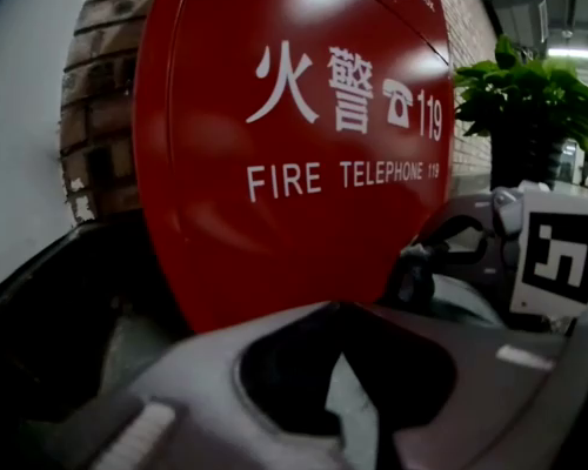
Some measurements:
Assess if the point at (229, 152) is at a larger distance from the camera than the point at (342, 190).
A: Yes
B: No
B
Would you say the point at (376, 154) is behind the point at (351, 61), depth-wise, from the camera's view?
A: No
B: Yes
B
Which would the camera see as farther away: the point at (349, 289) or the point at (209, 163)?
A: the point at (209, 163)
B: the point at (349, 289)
B
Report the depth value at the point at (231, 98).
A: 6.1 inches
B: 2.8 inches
B
